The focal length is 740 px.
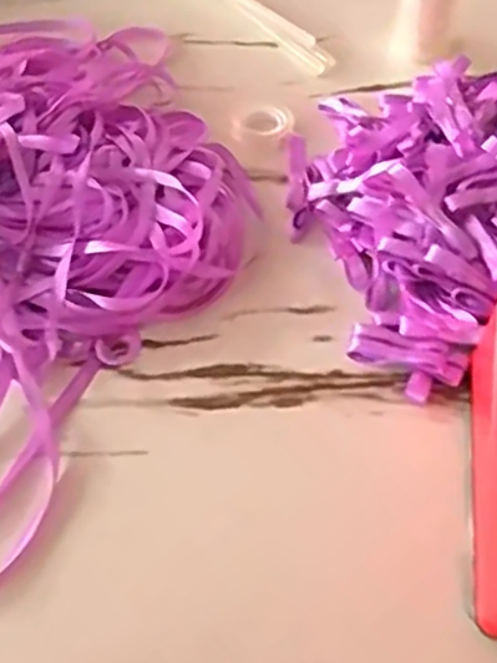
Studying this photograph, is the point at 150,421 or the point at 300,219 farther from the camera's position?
the point at 300,219

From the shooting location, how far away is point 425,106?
0.547 metres

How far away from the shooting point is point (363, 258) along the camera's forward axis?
0.493m

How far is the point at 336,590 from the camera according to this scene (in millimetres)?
396

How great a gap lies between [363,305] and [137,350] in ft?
0.470

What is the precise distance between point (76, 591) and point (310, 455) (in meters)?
0.141

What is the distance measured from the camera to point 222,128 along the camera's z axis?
1.890 ft

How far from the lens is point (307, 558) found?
402 mm

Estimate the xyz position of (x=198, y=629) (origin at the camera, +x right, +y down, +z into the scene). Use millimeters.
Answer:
(-26, 137, 377)

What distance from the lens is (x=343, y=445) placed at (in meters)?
0.435

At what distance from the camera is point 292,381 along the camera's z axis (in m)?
0.453

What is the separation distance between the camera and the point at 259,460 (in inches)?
16.79

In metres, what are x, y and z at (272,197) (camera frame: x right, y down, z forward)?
(0.017, -0.097, 0.533)

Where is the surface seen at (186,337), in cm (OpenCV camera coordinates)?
(-3.9, 0.2, 46.7)

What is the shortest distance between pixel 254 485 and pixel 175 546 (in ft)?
0.174

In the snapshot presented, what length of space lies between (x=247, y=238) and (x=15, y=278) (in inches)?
6.30

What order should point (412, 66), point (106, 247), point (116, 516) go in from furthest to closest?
1. point (412, 66)
2. point (106, 247)
3. point (116, 516)

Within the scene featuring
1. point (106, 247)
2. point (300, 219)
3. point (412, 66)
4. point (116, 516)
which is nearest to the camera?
point (116, 516)

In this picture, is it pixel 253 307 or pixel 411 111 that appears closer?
pixel 253 307

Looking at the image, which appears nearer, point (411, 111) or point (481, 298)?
point (481, 298)

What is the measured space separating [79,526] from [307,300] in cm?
19.5

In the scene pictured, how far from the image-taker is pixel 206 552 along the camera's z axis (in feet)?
1.303

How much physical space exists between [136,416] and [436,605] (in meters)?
0.175
